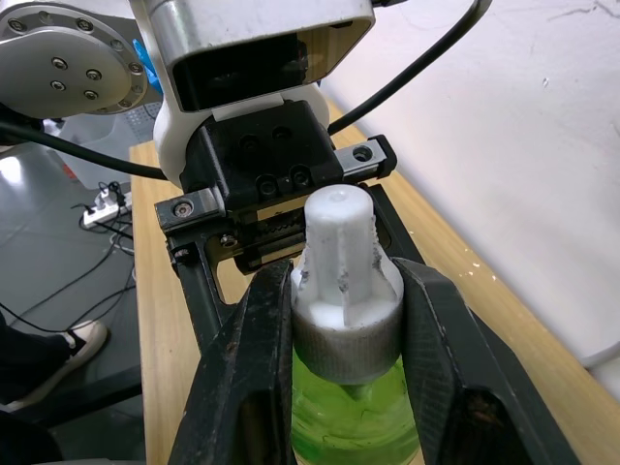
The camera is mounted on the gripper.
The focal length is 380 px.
The white cap @ (341, 262) lies at a distance from point (333, 378) of about 2.8 centimetres.
Along the camera's viewing axis, the white cap @ (341, 262) is 7.5 centimetres out.
Judging by eye, point (556, 136) is 27.0 centimetres from the camera.
From the camera's viewpoint, the farther of point (333, 378) and point (27, 100) is point (27, 100).
Point (544, 172) sits 29.4 centimetres from the camera.
